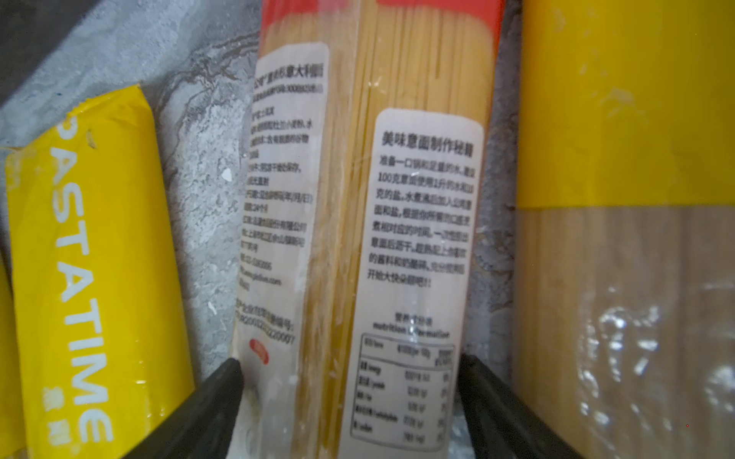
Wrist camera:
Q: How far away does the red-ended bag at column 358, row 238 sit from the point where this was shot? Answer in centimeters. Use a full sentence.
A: The red-ended bag at column 358, row 238 is at a depth of 7.8 cm.
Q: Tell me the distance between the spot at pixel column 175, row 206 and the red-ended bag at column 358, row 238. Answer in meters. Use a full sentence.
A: The straight-line distance between the spot at pixel column 175, row 206 and the red-ended bag at column 358, row 238 is 0.104 m.
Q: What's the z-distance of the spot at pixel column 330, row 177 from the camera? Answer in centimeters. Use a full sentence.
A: The spot at pixel column 330, row 177 lies at roughly 8.0 cm from the camera.
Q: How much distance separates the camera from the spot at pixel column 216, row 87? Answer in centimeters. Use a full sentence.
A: The distance between the lens and the spot at pixel column 216, row 87 is 12.4 cm.
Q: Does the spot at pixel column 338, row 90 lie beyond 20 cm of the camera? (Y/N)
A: N
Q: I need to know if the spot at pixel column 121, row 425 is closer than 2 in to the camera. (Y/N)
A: N
